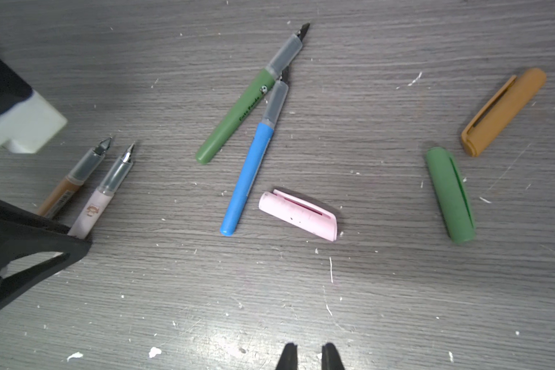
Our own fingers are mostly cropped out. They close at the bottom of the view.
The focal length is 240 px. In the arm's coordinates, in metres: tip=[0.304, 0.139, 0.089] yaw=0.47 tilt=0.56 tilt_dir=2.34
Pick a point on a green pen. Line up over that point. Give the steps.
Green pen: at (262, 83)
Going straight down, the gripper lands at: (335, 301)
Gap right in the picture ≈ -0.051 m
Gap up in the picture ≈ 0.146 m
Picture right, in the arm's axes = (cos(yaw), sin(yaw)) = (cos(0.47), sin(0.47)) = (0.892, 0.453)
Picture up, in the arm's axes = (-sin(yaw), cos(yaw)) = (-0.453, 0.892)
Move = gap right × picture right + gap up × picture up = -0.051 × (0.892, 0.453) + 0.146 × (-0.453, 0.892) = (-0.112, 0.107) m
New position = tip + move = (0.304, 0.139) + (-0.112, 0.107) = (0.192, 0.246) m
Length of the move = √((-0.112)² + 0.107²) = 0.155 m
Already lined up (within 0.02 m)? 0.155 ≥ 0.02, so no
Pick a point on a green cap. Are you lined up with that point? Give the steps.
Green cap: at (447, 181)
Going straight down, the gripper lands at: (335, 301)
Gap right in the picture ≈ 0.072 m
Gap up in the picture ≈ 0.076 m
Picture right, in the arm's axes = (cos(yaw), sin(yaw)) = (cos(0.47), sin(0.47)) = (0.892, 0.453)
Picture up, in the arm's axes = (-sin(yaw), cos(yaw)) = (-0.453, 0.892)
Move = gap right × picture right + gap up × picture up = 0.072 × (0.892, 0.453) + 0.076 × (-0.453, 0.892) = (0.030, 0.100) m
New position = tip + move = (0.304, 0.139) + (0.030, 0.100) = (0.334, 0.239) m
Length of the move = √(0.030² + 0.100²) = 0.104 m
Lined up (within 0.02 m)? 0.104 ≥ 0.02, so no
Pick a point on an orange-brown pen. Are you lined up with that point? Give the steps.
Orange-brown pen: at (72, 181)
Going straight down, the gripper lands at: (335, 301)
Gap right in the picture ≈ -0.215 m
Gap up in the picture ≈ 0.084 m
Picture right, in the arm's axes = (cos(yaw), sin(yaw)) = (cos(0.47), sin(0.47)) = (0.892, 0.453)
Picture up, in the arm's axes = (-sin(yaw), cos(yaw)) = (-0.453, 0.892)
Move = gap right × picture right + gap up × picture up = -0.215 × (0.892, 0.453) + 0.084 × (-0.453, 0.892) = (-0.230, -0.022) m
New position = tip + move = (0.304, 0.139) + (-0.230, -0.022) = (0.074, 0.117) m
Length of the move = √((-0.230)² + (-0.022)²) = 0.231 m
Lined up (within 0.02 m)? 0.231 ≥ 0.02, so no
